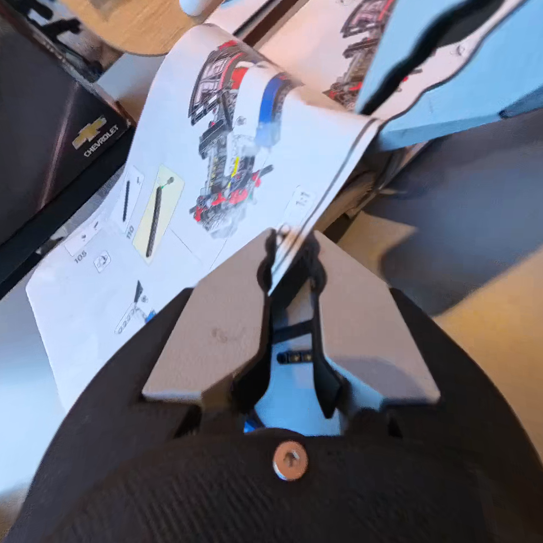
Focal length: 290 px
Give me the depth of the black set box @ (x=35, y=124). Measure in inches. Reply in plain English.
Measured from the camera, the black set box @ (x=35, y=124) is 10.8 inches away.
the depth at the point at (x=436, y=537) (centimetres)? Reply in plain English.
The estimated depth of the point at (x=436, y=537) from the camera is 4.2 centimetres.
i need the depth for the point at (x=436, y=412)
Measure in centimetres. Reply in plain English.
The range from the camera to the point at (x=436, y=412) is 6.0 centimetres.
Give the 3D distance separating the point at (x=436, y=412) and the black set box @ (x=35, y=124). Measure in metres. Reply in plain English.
The estimated distance from the black set box @ (x=35, y=124) to the point at (x=436, y=412) is 0.367 metres.
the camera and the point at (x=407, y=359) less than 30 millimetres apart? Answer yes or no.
No.
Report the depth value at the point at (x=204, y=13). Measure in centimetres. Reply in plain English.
The point at (x=204, y=13) sits 21.9 centimetres from the camera.
